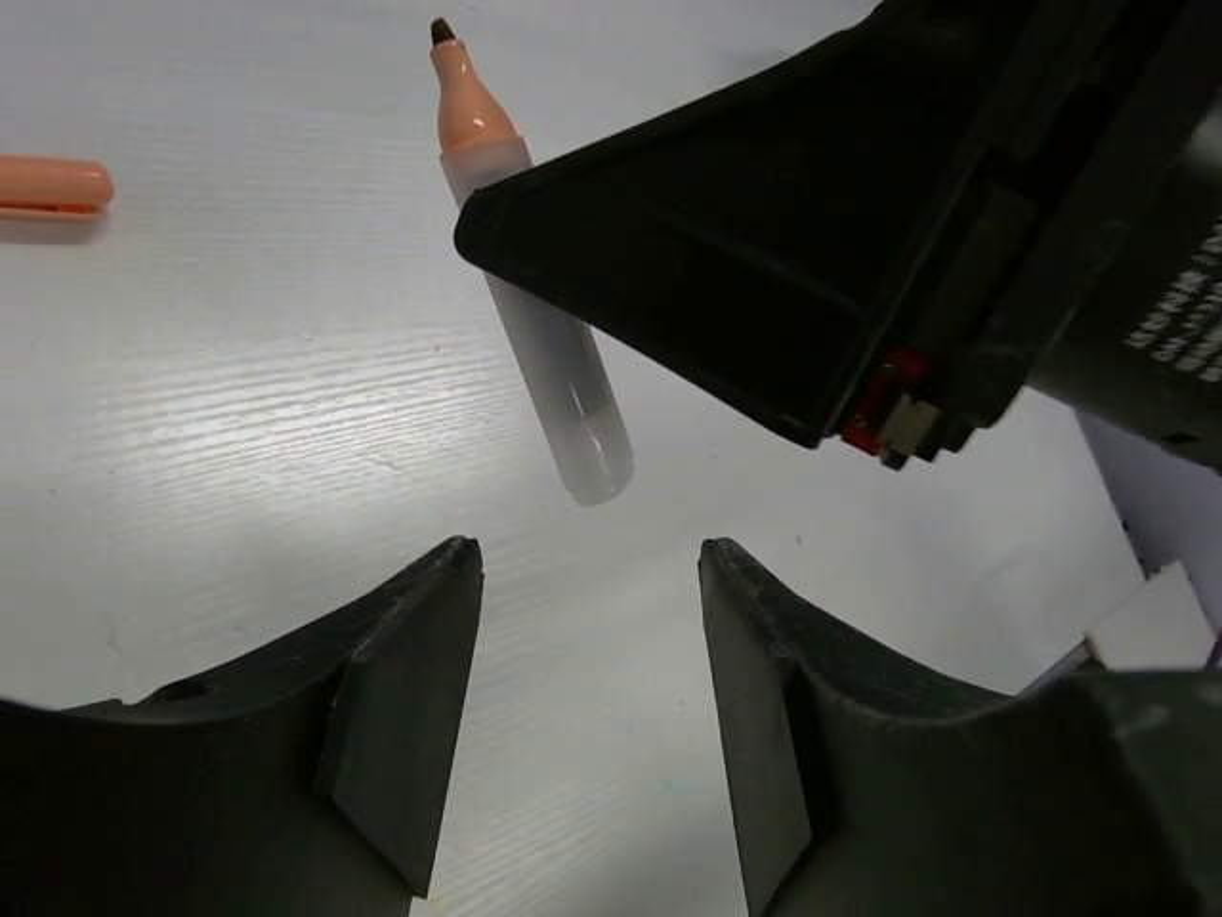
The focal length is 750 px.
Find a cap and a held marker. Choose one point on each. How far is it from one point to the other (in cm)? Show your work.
Cap: pixel (48, 186), depth ≈ 23.3 cm
Held marker: pixel (545, 344), depth ≈ 15.7 cm
Difference in the image plane ≈ 17.6 cm
Depth difference = 23.3 - 15.7 = 7.6 cm
Distance = √(difference in the image plane² + depth difference²) = √(17.6² + 7.6²) = 19.2 cm
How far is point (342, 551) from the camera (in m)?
0.266
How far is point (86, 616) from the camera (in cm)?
22.0
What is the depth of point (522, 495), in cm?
31.2
